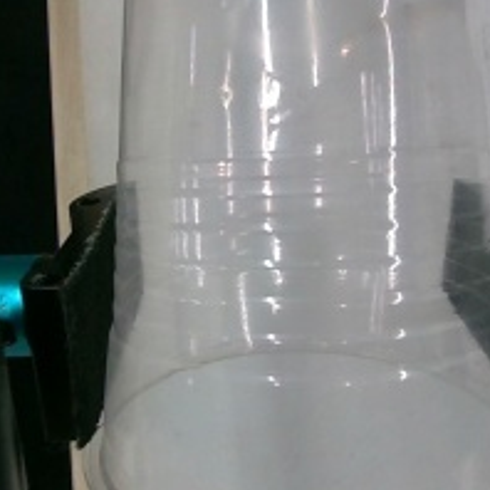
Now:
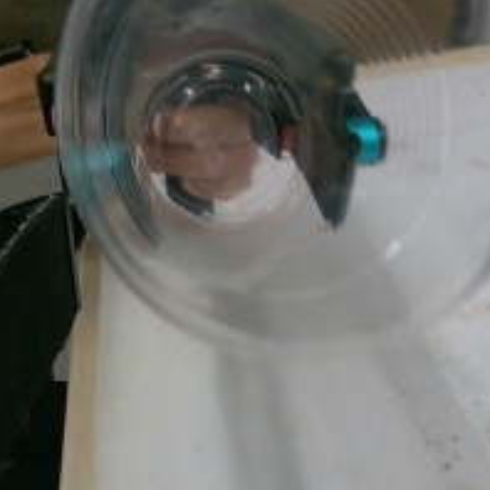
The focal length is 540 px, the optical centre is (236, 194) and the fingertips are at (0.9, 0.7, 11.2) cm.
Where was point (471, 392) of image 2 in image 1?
out of view
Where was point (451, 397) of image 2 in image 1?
[482, 96]
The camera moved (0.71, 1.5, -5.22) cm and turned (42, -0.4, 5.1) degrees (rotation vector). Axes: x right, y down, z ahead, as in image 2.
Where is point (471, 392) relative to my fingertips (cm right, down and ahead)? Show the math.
Same point in image 1: out of view, so can't triangulate
Depth by eye ≈ 24.2 cm
Right of the camera = (x - centre x) · depth / focal length = (471 - 236) · 24.2 / 540 = 10.5 cm
Down from the camera = (y - centre y) · depth / focal length = (392 - 194) · 24.2 / 540 = 8.9 cm
Offset = (right, down, depth) - fingertips = (10.5, 8.9, 24.2) - (0.9, 0.7, 11.2) = (9.6, 8.2, 13.0) cm
Between the fingers? no
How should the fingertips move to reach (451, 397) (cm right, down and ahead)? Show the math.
Same point in image 1: (482, 96)
Lens distortion: small
Without the rotation = (482, 96) rotated by (-42, 0.4, -5.1) degrees = (530, 500)
Parallax in y = 500 - 397 = 103 px
Pixels from centre = 500 - 194 = 306 px
Depth = (focal length · move down - pixels from centre · move ahead) / parallax = (540 · 1.5 - 306 · (-5.22)) / 103 = (810 - (-1597.32)) / 103 = 2407.32 / 103 = 23.4 cm
Right of the camera = (x - centre x) · depth / focal length = (451 - 236) · 23.4 / 540 = 9.3 cm
Down from the camera = (y - centre y) · depth / focal length = (397 - 194) · 23.4 / 540 = 8.8 cm
Offset = (right, down, depth) - fingertips = (9.3, 8.8, 23.4) - (0.9, 0.7, 11.2) = (8.4, 8.1, 12.2) cm
Between the fingers? no
